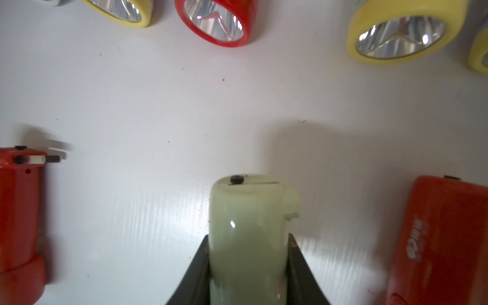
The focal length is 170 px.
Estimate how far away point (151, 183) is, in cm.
13.5
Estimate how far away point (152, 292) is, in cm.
13.8
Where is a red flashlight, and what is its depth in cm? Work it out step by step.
Location: (221, 20)
Edge pixels: (185, 23), (253, 23)
Span in pixels = 253 - 185 = 68 px
Physical span ≈ 4.4 cm
Distance from the camera = focal length × physical span / span in pixels = 170 × 4.4 / 68 = 11.0 cm
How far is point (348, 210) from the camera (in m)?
0.118
